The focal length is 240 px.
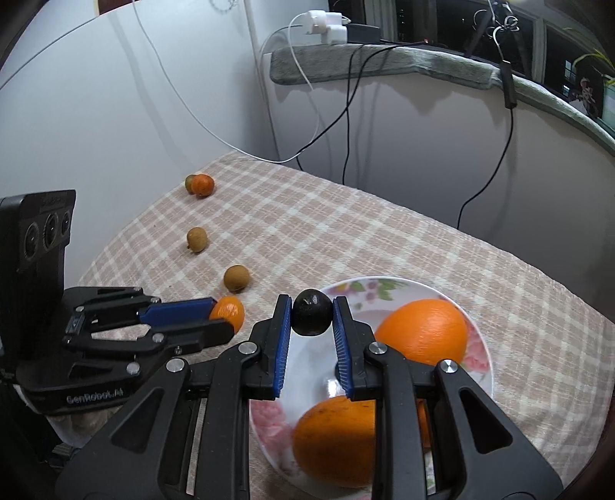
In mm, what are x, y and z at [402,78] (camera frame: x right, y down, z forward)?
(145, -258, 283)

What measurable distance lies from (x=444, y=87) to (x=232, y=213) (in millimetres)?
367

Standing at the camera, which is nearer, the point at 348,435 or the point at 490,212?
the point at 348,435

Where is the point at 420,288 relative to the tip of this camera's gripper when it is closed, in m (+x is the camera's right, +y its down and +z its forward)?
(0.089, 0.000, 0.046)

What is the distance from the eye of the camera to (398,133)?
0.360m

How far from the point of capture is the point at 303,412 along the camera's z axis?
0.141 meters

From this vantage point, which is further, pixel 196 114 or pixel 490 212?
pixel 196 114

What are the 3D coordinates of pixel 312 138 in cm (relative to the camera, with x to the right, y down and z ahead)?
(0.6, -23.1, 48.8)

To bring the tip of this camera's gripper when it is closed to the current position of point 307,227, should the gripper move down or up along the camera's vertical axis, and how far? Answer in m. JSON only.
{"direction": "up", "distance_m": 0.055}

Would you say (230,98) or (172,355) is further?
(230,98)

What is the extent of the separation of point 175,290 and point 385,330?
0.744ft

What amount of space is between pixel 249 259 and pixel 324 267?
0.279ft

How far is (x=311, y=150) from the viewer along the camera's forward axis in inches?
20.27

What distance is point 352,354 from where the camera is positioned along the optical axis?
0.250ft

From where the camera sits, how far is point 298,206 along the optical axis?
30.6 centimetres

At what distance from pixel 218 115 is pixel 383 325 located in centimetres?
47.9

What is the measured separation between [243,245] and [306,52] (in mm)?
368

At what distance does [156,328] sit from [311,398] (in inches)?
4.72

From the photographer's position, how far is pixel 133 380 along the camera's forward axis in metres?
0.070

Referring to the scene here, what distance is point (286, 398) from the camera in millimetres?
143

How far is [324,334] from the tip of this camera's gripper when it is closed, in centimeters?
6.2

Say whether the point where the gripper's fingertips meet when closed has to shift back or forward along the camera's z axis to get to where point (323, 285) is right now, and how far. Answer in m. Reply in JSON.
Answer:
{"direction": "forward", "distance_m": 0.098}

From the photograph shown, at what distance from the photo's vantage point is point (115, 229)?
322 mm

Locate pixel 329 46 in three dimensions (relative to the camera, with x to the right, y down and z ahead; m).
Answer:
(0.034, -0.344, 0.307)

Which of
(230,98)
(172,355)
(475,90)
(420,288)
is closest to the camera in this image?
(172,355)

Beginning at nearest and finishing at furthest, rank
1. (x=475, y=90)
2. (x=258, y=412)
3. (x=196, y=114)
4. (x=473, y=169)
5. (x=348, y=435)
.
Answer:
(x=348, y=435)
(x=258, y=412)
(x=475, y=90)
(x=473, y=169)
(x=196, y=114)

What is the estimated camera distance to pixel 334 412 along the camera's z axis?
0.096 meters
